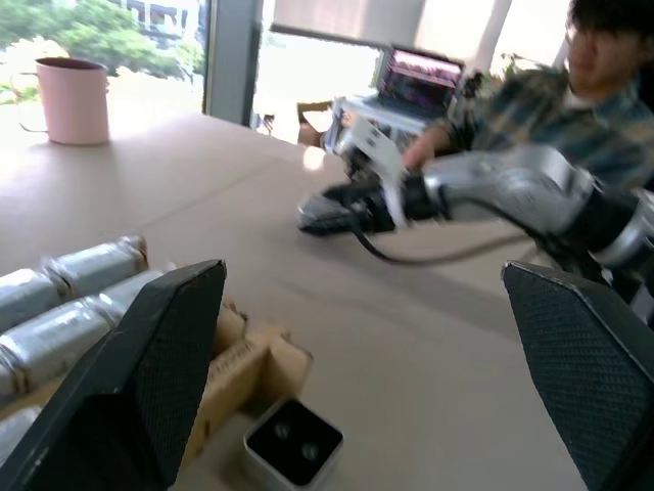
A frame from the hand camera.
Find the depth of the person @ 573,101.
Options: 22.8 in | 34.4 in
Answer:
34.4 in
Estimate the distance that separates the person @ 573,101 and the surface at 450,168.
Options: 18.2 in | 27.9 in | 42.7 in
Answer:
27.9 in
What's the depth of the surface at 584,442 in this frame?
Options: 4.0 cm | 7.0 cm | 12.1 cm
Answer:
7.0 cm
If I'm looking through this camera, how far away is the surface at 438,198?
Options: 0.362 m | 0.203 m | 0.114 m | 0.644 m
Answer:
0.362 m
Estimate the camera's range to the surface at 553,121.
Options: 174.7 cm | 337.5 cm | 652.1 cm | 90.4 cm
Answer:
90.4 cm
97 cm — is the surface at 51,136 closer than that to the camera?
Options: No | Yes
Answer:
Yes
